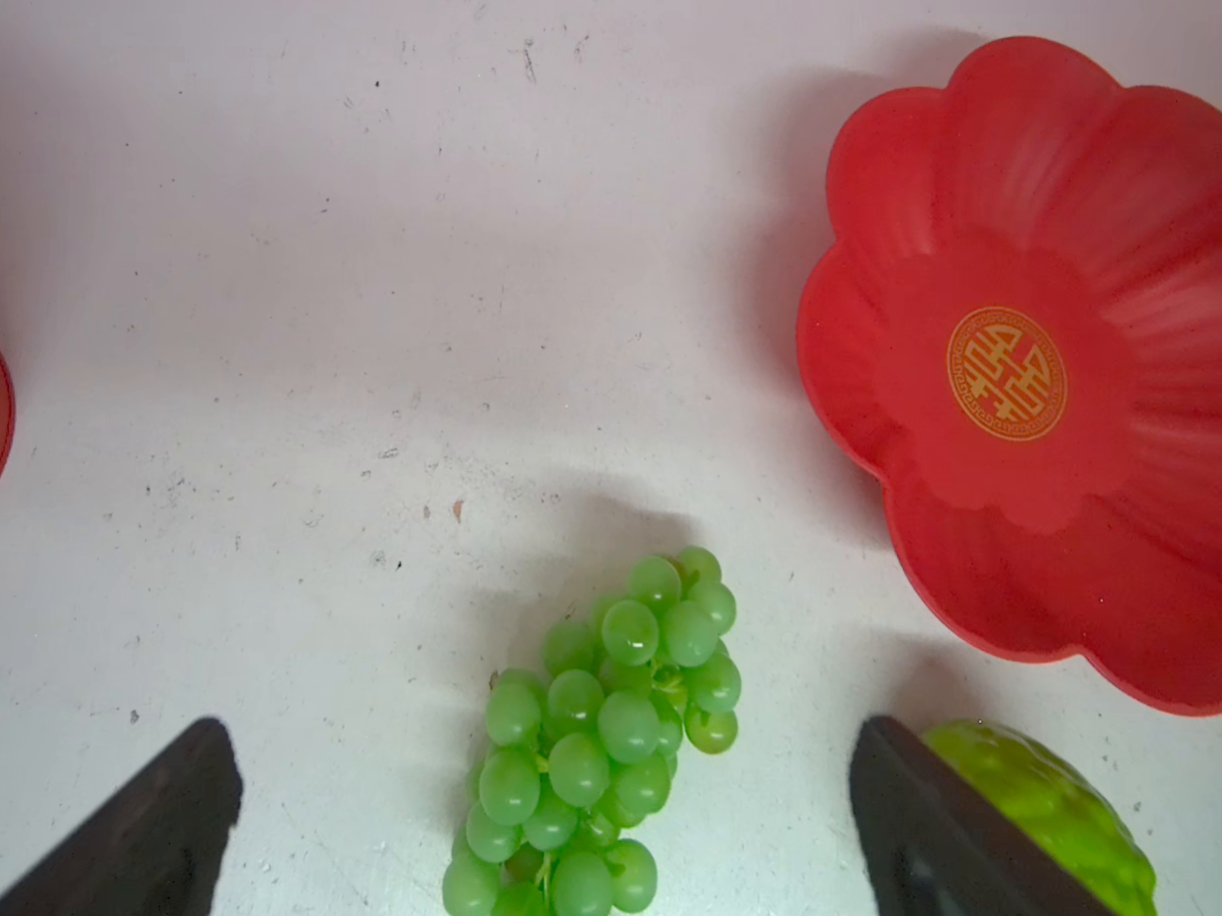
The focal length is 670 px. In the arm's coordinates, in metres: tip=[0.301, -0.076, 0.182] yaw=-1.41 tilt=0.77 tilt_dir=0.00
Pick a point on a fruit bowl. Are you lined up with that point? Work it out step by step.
Fruit bowl: at (1092, 354)
Going straight down, the gripper lands at: (470, 654)
Error right in the image ≈ 0.291 m
Error up in the image ≈ 0.122 m
Image right, in the arm's axes = (cos(yaw), sin(yaw)) = (cos(-1.41), sin(-1.41)) = (0.160, -0.987)
Image up, in the arm's axes = (-sin(yaw), cos(yaw)) = (0.987, 0.160)
Move = error right × image right + error up × image up = 0.291 × (0.160, -0.987) + 0.122 × (0.987, 0.160) = (0.167, -0.268) m
Target = tip + move = (0.301, -0.076) + (0.167, -0.268) = (0.468, -0.344) m
Length of the move = √(0.167² + (-0.268)²) = 0.316 m
Lined up (within 0.02 m)? 0.316 ≥ 0.02, so no
